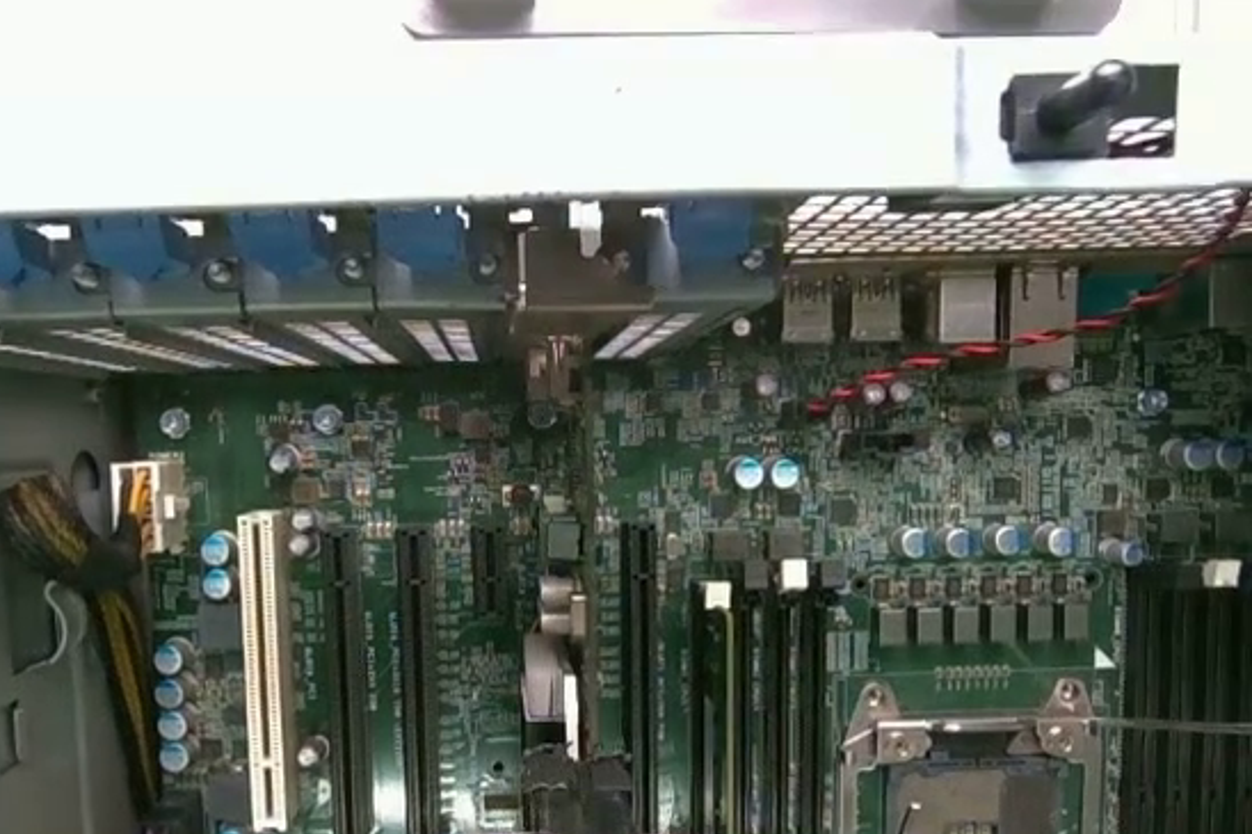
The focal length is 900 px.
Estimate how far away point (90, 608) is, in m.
0.23
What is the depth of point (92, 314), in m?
0.14
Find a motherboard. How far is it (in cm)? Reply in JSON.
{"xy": [823, 613], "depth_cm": 24.6}
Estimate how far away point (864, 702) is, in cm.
25.4
